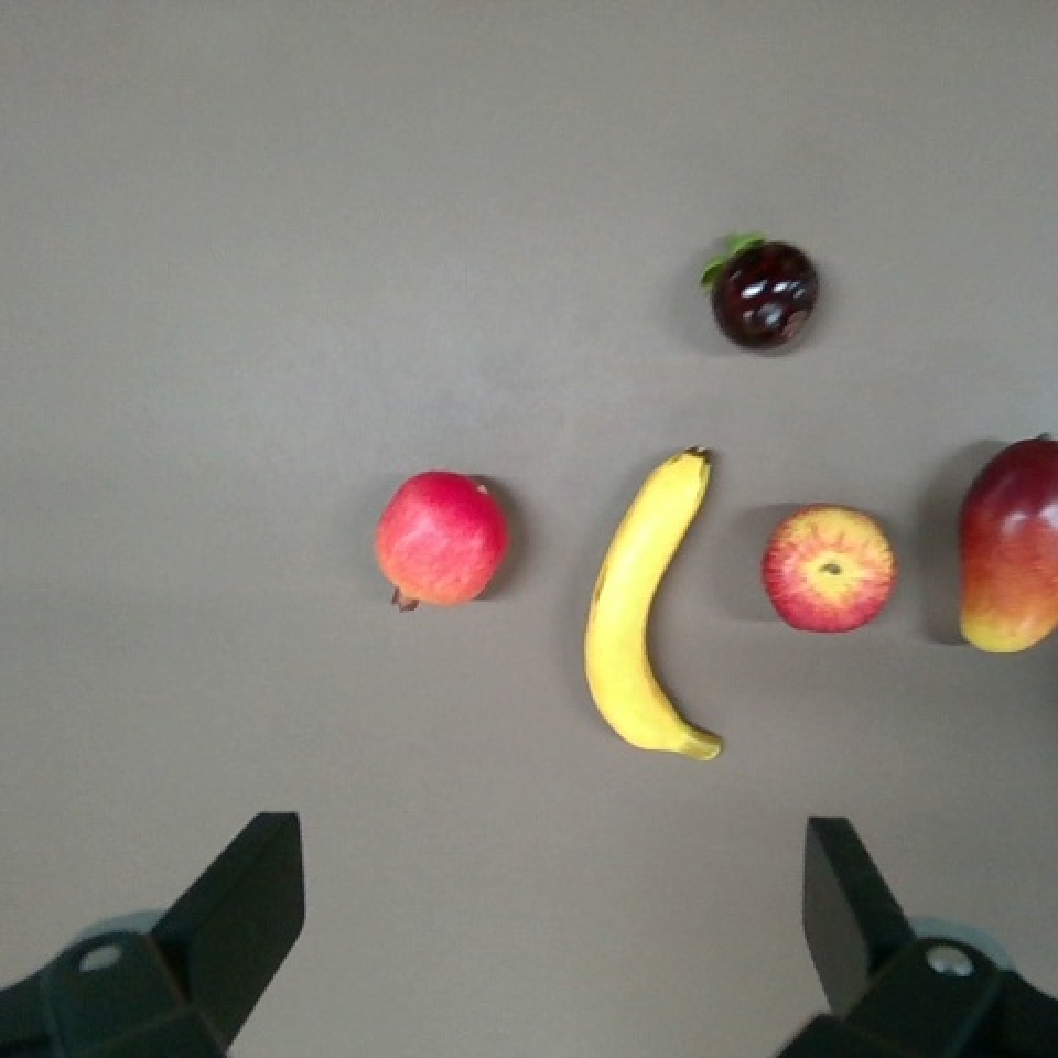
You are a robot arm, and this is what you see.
From the lens, the banana near column 631, row 699 is about 51.4 centimeters away.
To fit around the apple near column 827, row 563, the fingers should spread 7.1 centimeters.
The depth of the apple near column 827, row 563 is 46.2 centimeters.
